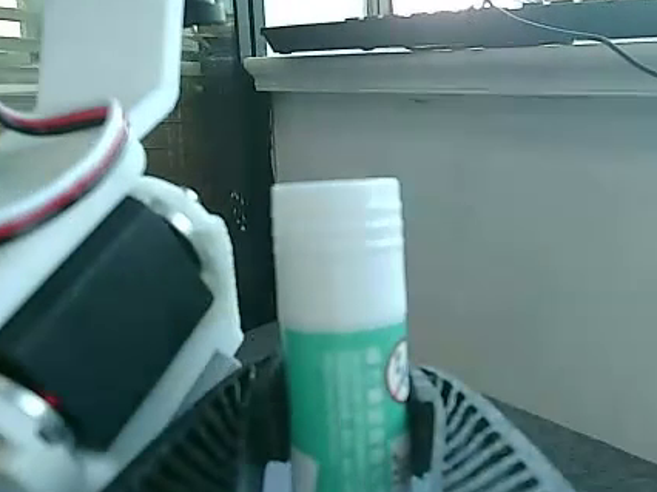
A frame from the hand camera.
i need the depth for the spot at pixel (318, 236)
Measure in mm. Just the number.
114
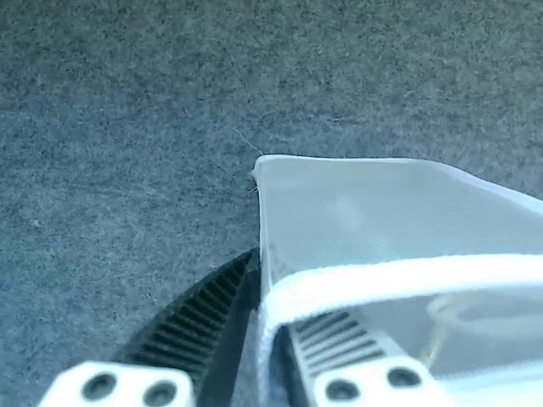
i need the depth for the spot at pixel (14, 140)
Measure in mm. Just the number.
287
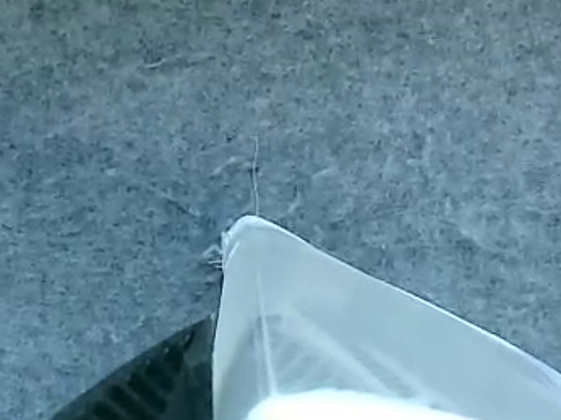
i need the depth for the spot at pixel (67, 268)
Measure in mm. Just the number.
267
